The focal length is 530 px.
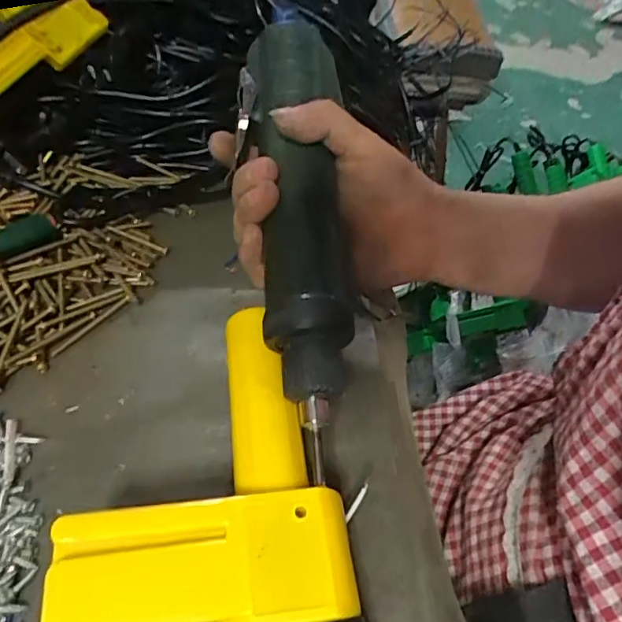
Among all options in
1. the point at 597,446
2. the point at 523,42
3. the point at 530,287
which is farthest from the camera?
the point at 523,42

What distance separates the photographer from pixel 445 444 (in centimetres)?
39.9

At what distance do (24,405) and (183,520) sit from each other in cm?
14.1

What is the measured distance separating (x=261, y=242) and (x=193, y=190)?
6.73 inches

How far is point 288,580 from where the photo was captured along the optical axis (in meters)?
0.195

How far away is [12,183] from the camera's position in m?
0.353

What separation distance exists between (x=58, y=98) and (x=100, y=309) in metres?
0.184

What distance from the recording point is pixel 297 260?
0.853 feet

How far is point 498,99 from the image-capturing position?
191.9 centimetres

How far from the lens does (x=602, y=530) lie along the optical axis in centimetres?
23.2

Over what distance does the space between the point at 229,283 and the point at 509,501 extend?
0.218 meters

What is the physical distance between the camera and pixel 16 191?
1.173 feet

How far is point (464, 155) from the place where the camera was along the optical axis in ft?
5.973

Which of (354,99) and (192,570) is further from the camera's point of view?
(354,99)

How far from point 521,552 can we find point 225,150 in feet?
0.853

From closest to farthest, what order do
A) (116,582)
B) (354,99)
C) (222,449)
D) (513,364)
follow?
(116,582), (222,449), (354,99), (513,364)

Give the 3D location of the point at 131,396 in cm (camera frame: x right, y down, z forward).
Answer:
(-10.0, 4.8, 29.4)

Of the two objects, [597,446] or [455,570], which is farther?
[455,570]

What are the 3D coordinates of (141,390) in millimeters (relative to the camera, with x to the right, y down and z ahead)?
(-96, 45, 297)

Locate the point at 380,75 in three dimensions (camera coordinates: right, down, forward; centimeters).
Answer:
(6.7, -22.6, 50.5)

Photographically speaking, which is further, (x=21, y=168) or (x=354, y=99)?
(x=354, y=99)

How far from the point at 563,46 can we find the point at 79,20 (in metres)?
2.285

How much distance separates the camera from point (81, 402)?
0.291 metres
